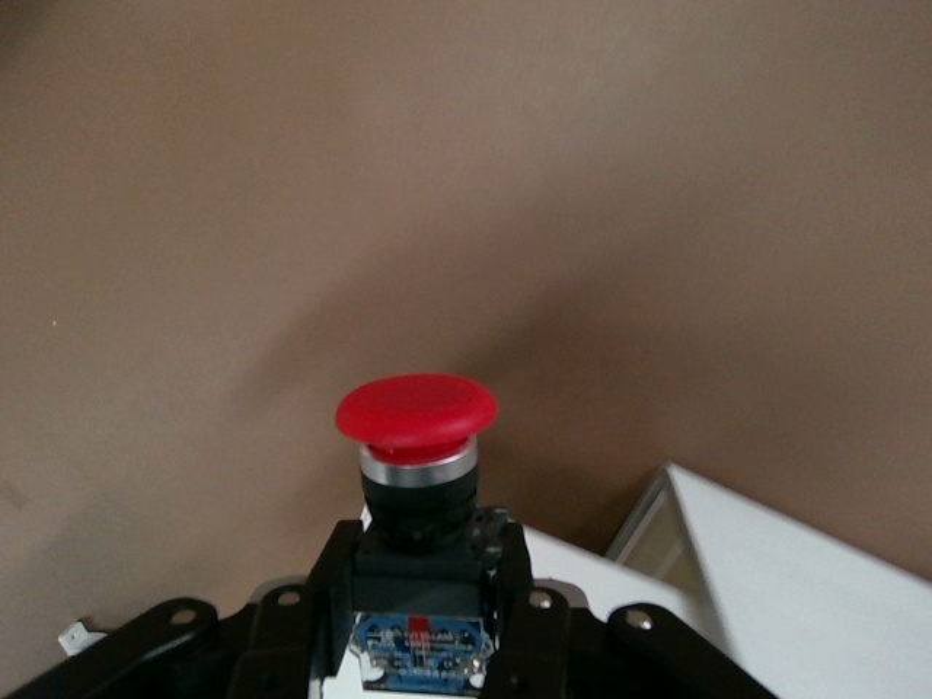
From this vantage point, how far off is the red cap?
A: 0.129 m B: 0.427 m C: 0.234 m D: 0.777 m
A
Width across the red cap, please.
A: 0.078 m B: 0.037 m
B
